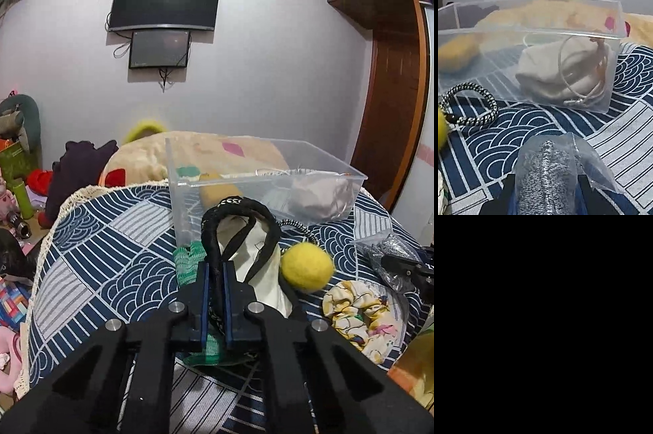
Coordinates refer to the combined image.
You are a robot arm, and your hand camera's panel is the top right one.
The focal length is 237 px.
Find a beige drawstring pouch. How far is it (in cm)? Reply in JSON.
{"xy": [551, 70], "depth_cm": 18.7}
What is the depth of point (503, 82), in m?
0.206
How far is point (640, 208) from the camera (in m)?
0.130
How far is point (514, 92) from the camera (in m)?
0.211
